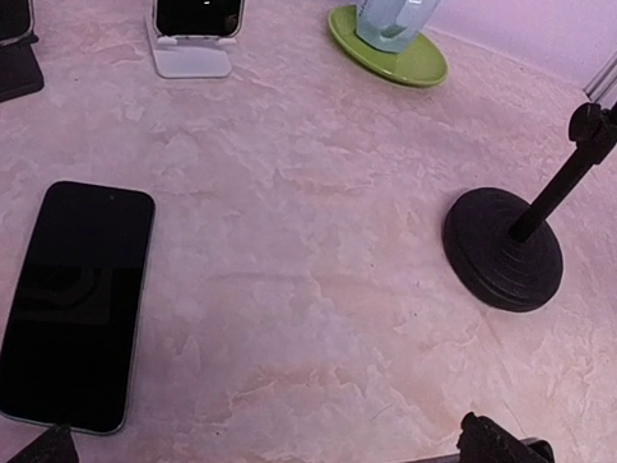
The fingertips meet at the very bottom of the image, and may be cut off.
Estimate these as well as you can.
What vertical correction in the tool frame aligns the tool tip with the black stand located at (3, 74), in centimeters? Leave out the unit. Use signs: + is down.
-6.4
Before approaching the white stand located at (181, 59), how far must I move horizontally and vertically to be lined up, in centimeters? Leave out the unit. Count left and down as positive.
(7.1, -5.7)
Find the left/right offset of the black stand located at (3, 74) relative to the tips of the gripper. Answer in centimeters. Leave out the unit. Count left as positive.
20.7
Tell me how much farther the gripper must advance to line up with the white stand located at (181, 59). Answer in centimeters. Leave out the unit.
33.0
